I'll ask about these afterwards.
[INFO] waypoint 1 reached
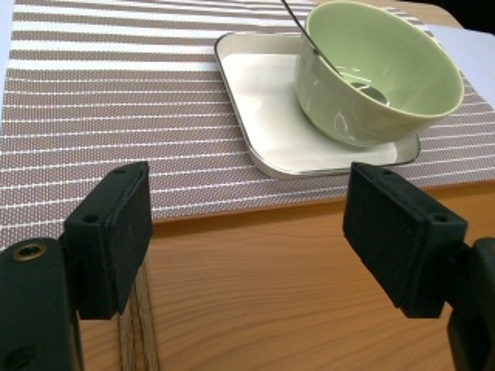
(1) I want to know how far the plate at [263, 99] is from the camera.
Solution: The depth is 279 mm.
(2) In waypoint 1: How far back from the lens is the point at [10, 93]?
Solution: That's 212 mm.
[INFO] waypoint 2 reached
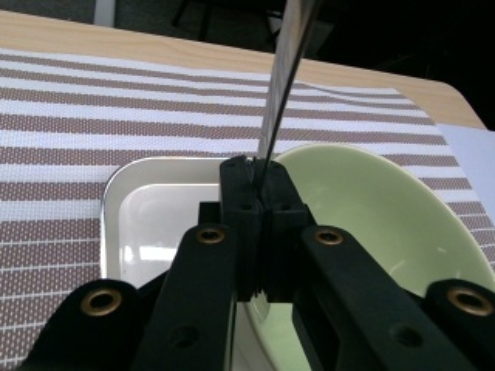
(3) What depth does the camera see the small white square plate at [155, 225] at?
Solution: Somewhere near 178 mm.
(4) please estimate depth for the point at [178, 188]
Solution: About 195 mm.
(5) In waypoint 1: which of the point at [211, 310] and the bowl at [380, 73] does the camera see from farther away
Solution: It's the bowl at [380, 73].
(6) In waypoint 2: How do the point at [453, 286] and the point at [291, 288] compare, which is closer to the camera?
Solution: The point at [453, 286], it seems.
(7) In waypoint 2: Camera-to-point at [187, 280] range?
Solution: The point at [187, 280] sits about 61 mm away.
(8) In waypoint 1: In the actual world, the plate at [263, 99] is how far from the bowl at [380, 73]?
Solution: roughly 106 mm
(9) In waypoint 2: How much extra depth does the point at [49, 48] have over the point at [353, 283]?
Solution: Roughly 182 mm farther from the camera.
